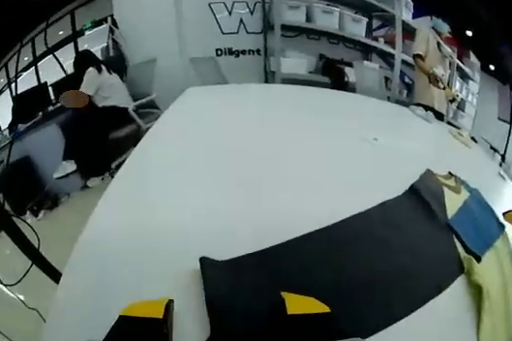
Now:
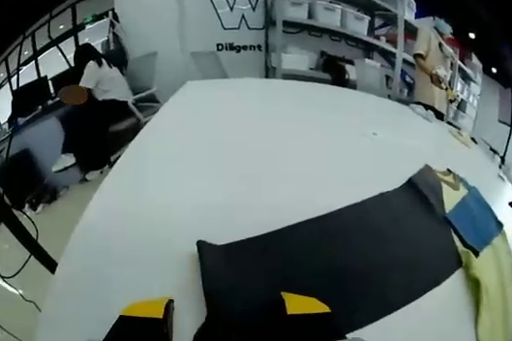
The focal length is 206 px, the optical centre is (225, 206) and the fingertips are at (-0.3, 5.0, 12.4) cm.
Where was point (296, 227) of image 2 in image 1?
[304, 238]
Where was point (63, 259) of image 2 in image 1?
[66, 269]
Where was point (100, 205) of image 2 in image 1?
[102, 218]
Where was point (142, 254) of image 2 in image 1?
[145, 268]
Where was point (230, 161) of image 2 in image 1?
[232, 172]
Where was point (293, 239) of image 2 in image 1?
[304, 250]
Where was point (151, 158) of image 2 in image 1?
[152, 169]
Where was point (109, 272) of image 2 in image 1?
[113, 286]
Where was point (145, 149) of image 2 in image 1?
[147, 158]
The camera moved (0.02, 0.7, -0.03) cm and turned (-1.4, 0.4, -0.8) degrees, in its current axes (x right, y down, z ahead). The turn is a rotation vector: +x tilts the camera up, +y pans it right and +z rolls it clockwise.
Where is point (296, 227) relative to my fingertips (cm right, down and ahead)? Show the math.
Same point in image 1: (304, 238)
Lens distortion: small
With the camera's turn undone = (304, 238) rotated by (1.4, -0.4, 0.8) degrees = (302, 234)
Disparity in y = 234 − 227 = 7 px, too small to triangulate
Estimated depth ≈ 17.2 cm
Right of the camera ≈ 6.2 cm
Down from the camera ≈ 1.8 cm
Offset = (right, down, depth) − fingertips = (6.2, 1.8, 17.2) − (-0.3, 5.0, 12.4) = (6.5, -3.2, 4.8) cm
Between the fingers? no
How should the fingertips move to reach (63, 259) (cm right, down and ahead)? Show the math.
Same point in image 1: (66, 269)
Lens distortion: too large to triangulate
Estimated depth ≈ 15.5 cm
Right of the camera ≈ -16.4 cm
Down from the camera ≈ 5.4 cm
Offset = (right, down, depth) − fingertips = (-16.4, 5.4, 15.5) − (-0.3, 5.0, 12.4) = (-16.1, 0.4, 3.1) cm
Between the fingers? no
